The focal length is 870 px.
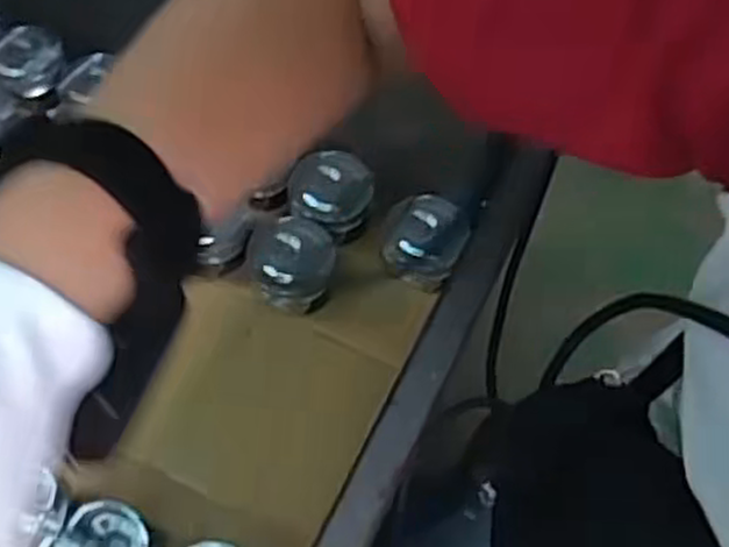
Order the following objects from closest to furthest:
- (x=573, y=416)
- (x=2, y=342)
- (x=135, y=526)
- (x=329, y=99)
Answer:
1. (x=2, y=342)
2. (x=329, y=99)
3. (x=573, y=416)
4. (x=135, y=526)

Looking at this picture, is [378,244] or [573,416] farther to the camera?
[378,244]

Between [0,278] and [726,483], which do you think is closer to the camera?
[0,278]

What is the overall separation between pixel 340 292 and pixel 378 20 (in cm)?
54.9

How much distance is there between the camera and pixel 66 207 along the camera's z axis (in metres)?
0.23

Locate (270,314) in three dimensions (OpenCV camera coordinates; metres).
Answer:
(-0.090, 0.039, 0.825)

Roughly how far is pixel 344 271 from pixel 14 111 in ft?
1.30

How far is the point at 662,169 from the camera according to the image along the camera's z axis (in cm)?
25.6

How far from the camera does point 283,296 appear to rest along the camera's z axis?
815mm

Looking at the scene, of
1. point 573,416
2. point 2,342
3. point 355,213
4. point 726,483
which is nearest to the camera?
point 2,342

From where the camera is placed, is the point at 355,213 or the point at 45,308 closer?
the point at 45,308

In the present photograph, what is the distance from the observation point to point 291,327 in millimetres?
828

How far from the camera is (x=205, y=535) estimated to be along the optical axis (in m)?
0.72

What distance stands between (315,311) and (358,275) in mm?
57

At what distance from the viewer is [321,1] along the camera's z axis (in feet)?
0.98

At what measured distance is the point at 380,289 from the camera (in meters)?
0.85

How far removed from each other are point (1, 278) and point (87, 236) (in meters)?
0.03

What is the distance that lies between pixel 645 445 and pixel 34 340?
9.98 inches

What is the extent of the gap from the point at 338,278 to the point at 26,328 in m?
0.65

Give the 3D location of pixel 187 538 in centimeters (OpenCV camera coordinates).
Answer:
(-14.8, 22.2, 72.0)

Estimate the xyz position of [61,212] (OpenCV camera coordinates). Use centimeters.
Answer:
(-8.2, -1.7, 23.1)

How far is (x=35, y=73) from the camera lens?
0.90 meters

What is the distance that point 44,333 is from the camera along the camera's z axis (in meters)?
0.21
